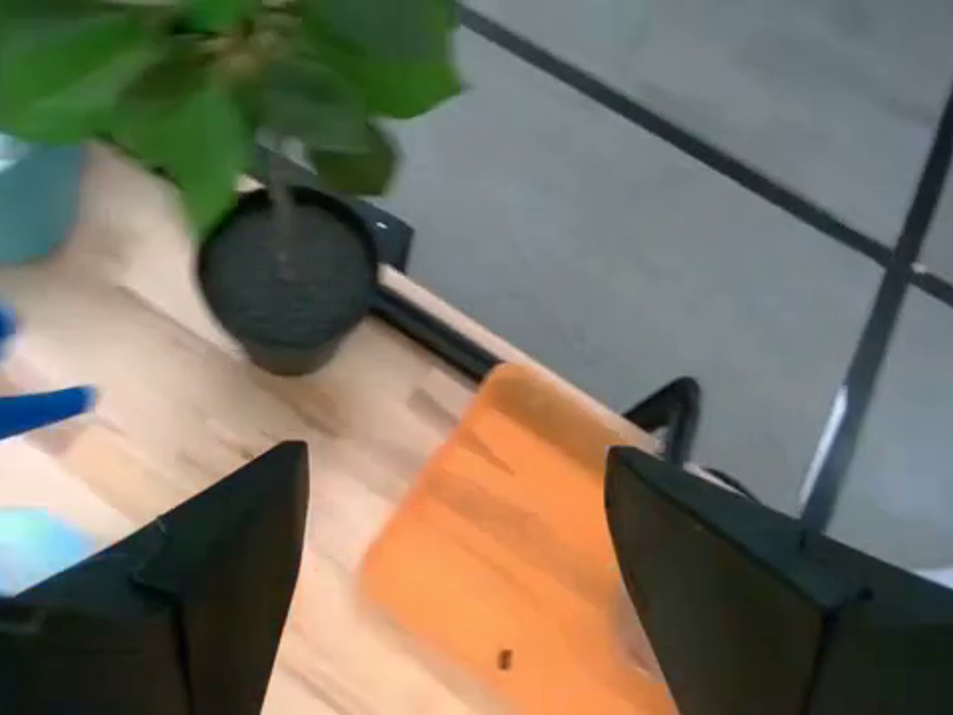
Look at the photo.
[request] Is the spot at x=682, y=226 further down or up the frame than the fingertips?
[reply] up
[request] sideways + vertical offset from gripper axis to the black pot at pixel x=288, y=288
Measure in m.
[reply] 0.083 m to the left / 0.049 m down
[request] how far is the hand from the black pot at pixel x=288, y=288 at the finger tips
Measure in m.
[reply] 0.334 m
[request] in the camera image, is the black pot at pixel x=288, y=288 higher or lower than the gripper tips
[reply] higher
